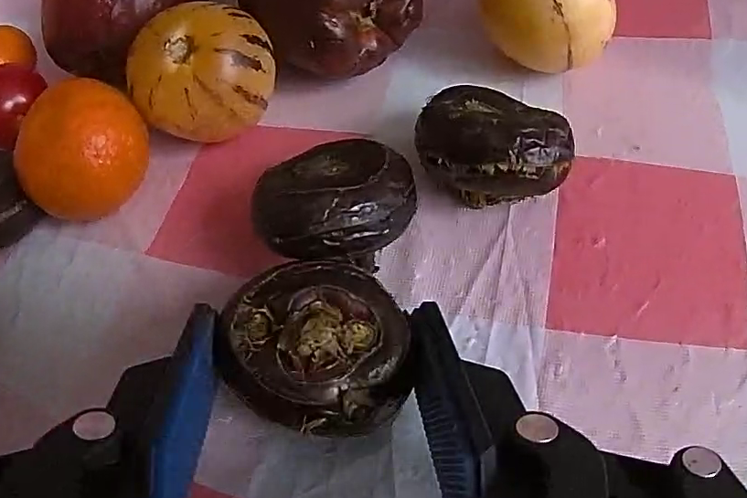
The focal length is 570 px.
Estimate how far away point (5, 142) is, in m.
0.201
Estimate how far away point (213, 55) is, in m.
0.156
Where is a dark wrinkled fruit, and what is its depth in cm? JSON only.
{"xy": [316, 348], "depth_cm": 10.5}
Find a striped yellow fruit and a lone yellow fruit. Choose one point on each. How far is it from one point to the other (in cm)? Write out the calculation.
Striped yellow fruit: pixel (198, 69), depth ≈ 15.6 cm
Lone yellow fruit: pixel (547, 0), depth ≈ 14.5 cm
Gap across the image ≈ 10.1 cm
Depth gap = 15.6 − 14.5 = 1.1 cm
Distance = √(gap across the image² + depth gap²) = √(10.1² + 1.1²) = 10.2 cm
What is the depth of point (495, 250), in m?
0.138
